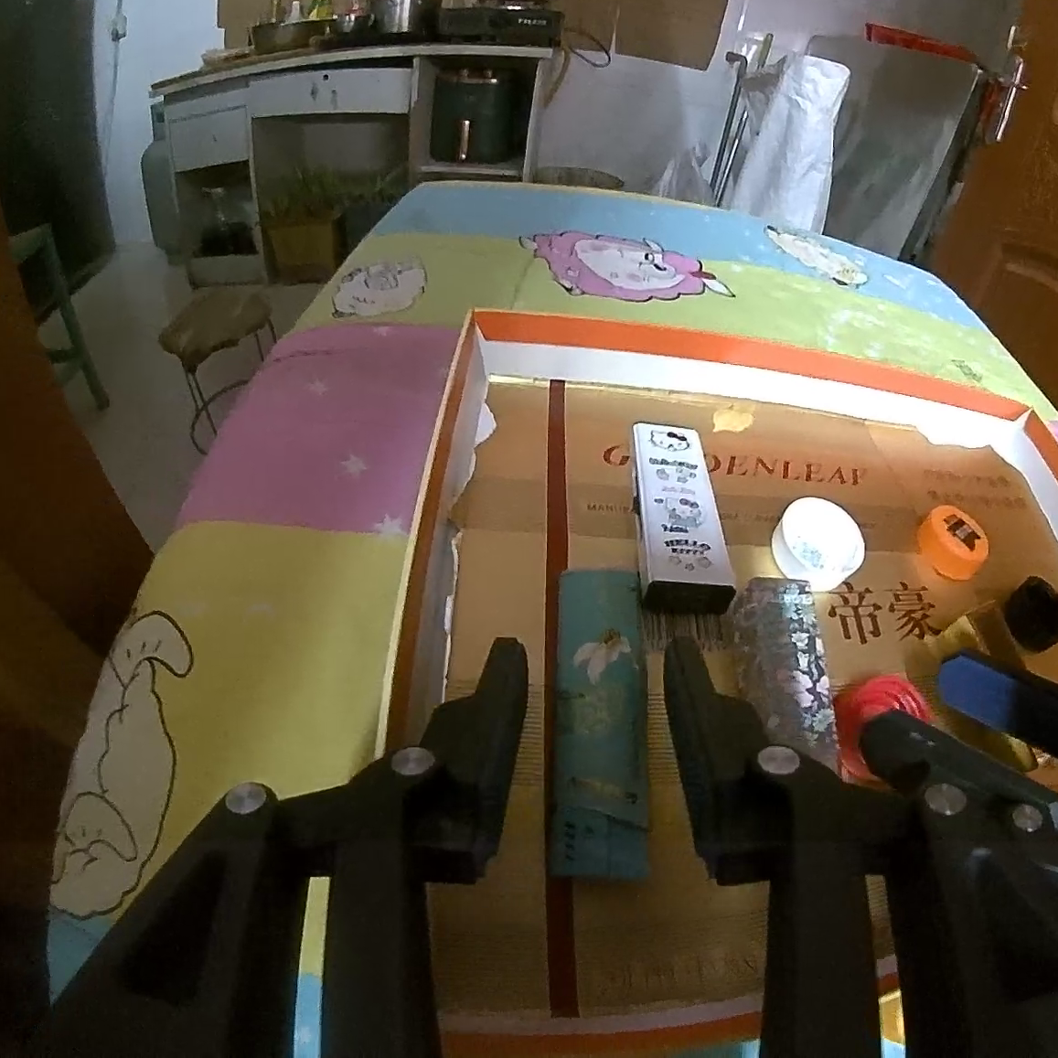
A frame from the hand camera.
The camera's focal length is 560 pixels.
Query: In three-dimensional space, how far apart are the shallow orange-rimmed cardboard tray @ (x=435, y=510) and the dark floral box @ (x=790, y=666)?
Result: 104 millimeters
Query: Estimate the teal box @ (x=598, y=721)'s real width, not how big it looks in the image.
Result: 22 millimeters
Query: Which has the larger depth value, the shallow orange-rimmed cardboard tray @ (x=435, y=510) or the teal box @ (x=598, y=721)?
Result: the shallow orange-rimmed cardboard tray
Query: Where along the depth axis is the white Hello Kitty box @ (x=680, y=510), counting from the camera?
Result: 169 millimeters
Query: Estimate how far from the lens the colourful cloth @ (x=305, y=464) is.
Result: 180 millimeters
